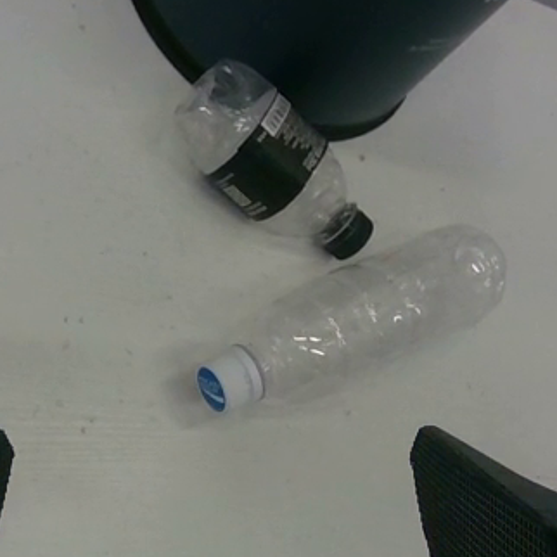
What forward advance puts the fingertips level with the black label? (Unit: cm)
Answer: 24
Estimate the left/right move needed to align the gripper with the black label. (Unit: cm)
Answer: right by 3
